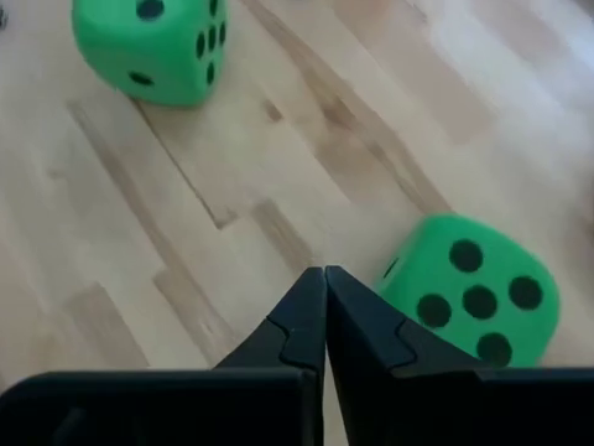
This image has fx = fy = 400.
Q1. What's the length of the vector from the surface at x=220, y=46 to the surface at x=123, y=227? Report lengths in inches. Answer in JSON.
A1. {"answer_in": 6.0}

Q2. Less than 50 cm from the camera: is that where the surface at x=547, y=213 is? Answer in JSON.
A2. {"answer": true}

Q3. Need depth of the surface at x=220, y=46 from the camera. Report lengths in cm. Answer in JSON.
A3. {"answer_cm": 29.9}

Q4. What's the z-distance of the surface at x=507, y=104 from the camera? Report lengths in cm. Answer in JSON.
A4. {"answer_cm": 30.7}

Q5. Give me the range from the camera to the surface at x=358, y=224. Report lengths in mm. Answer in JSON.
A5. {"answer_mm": 287}

